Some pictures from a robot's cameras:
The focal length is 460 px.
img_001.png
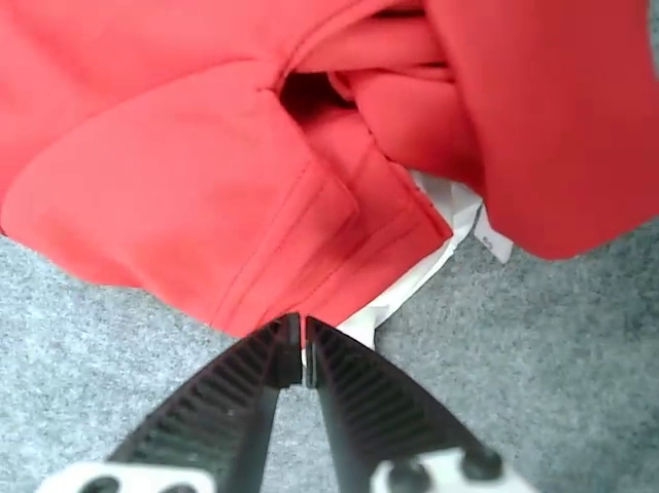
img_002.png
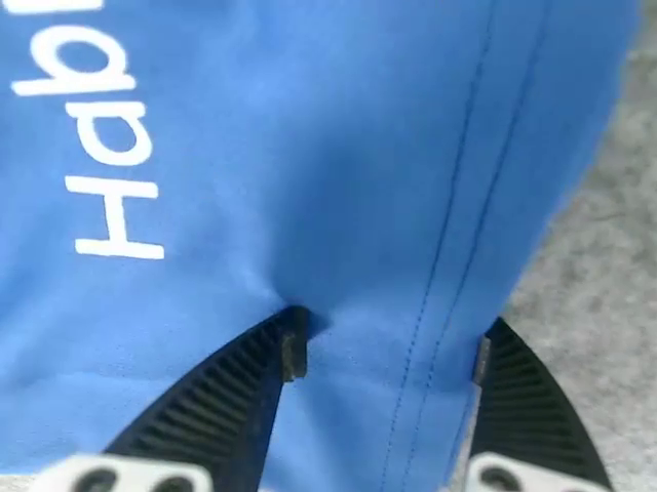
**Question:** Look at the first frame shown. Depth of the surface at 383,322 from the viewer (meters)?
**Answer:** 0.208

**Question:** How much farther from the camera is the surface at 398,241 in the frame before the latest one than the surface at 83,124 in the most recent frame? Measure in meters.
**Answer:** 0.045

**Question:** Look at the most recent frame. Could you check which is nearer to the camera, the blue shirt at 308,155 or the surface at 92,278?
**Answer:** blue shirt at 308,155

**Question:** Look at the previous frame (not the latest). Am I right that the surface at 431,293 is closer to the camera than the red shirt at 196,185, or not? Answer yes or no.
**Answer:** no

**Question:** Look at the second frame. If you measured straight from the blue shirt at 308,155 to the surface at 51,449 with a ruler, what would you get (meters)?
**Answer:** 0.142

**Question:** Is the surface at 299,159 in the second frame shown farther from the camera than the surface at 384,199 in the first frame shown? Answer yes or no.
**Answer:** no

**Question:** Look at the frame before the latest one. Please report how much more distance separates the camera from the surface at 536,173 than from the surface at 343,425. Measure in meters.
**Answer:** 0.020

